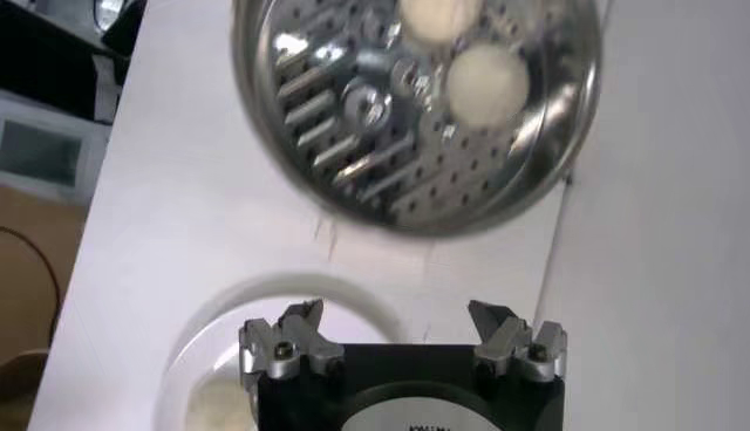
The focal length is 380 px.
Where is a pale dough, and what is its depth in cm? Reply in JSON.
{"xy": [488, 74], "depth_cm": 32.8}
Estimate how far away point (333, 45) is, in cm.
35.2
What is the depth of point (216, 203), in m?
0.479
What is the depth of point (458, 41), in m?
0.369
